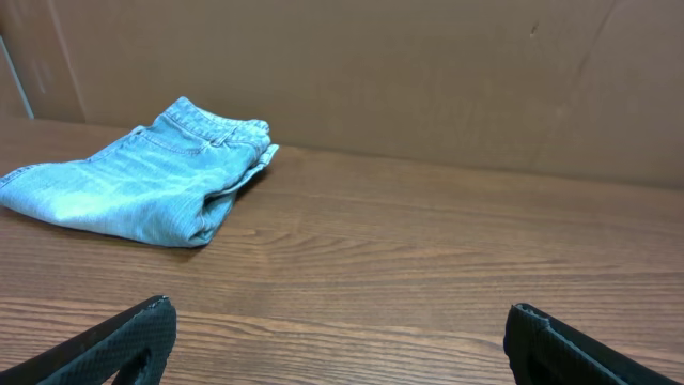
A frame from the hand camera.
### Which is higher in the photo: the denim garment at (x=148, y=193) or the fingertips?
The denim garment at (x=148, y=193).

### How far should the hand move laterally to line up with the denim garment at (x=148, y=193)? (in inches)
Left by 8.4 in.

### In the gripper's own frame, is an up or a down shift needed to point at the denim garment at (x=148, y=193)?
Down.

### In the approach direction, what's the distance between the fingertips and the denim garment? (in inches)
10.5 in.

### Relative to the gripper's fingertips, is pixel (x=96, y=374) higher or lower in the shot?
Lower.

